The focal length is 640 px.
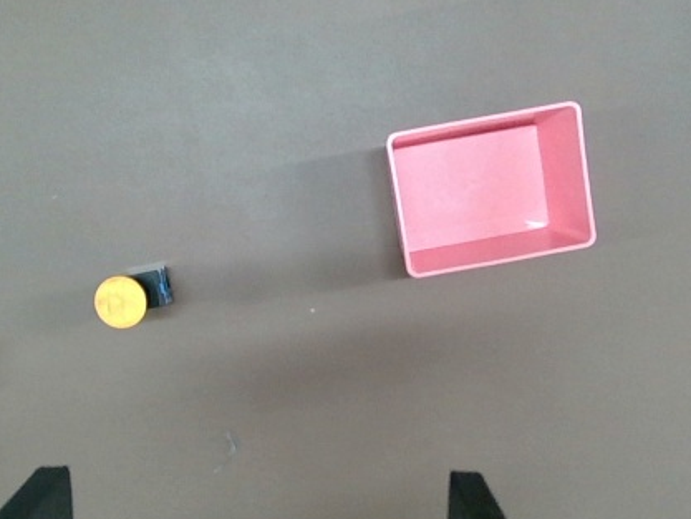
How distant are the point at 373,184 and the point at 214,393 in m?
0.227

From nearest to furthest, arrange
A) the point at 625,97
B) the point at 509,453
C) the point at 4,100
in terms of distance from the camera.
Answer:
the point at 4,100, the point at 625,97, the point at 509,453

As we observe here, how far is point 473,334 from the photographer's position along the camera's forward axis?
56.5 cm

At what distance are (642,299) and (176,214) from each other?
40.8cm

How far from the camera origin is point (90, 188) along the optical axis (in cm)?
52.4

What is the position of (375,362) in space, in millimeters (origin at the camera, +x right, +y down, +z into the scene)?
(25, 89, 562)

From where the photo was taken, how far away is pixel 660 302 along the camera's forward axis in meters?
0.573

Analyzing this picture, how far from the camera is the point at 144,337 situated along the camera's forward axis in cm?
54.5

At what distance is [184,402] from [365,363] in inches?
6.36

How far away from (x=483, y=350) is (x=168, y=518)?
319 millimetres

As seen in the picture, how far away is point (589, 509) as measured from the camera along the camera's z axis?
596 millimetres

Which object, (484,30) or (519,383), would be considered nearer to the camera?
(484,30)

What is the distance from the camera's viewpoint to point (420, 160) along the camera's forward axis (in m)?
0.538

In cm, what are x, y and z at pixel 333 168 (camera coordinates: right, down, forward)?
(-1.0, -7.6, 53.7)

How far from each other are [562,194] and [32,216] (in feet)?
1.432

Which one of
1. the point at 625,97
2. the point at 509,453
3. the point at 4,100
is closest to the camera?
the point at 4,100

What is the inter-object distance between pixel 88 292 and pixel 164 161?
0.130 metres

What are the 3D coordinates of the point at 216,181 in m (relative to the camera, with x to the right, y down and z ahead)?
(-0.108, -0.065, 0.531)

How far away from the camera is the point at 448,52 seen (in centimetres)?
53.0

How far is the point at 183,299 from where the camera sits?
54.3 centimetres

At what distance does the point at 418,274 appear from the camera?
486mm

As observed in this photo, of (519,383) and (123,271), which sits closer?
(123,271)

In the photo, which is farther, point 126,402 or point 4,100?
point 126,402
